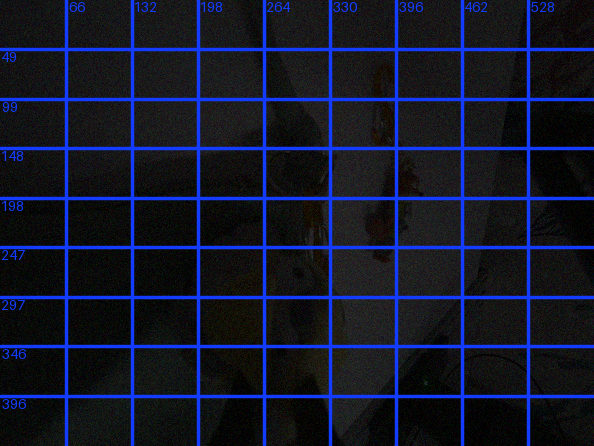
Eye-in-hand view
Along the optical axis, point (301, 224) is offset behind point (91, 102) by 50 mm.
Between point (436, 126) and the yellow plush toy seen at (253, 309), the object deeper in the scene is point (436, 126).
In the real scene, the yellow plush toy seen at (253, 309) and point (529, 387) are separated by 754 mm, point to point.
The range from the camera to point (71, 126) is 76 mm.
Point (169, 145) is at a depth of 97 mm.
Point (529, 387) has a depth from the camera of 566 mm.
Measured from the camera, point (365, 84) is 175 mm away.
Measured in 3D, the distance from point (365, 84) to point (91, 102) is 159 mm.
